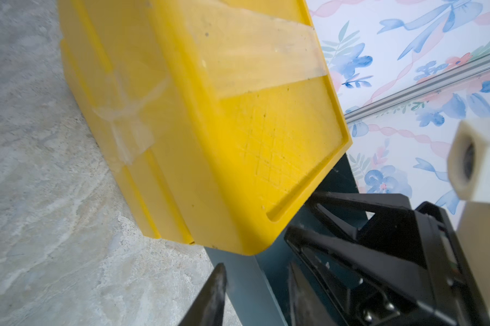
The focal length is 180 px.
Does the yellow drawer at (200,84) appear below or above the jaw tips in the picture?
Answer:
Above
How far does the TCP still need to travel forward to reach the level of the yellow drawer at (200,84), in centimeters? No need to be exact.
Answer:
2 centimeters
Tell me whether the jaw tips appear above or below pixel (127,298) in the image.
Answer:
Above
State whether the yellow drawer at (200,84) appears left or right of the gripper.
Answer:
Left
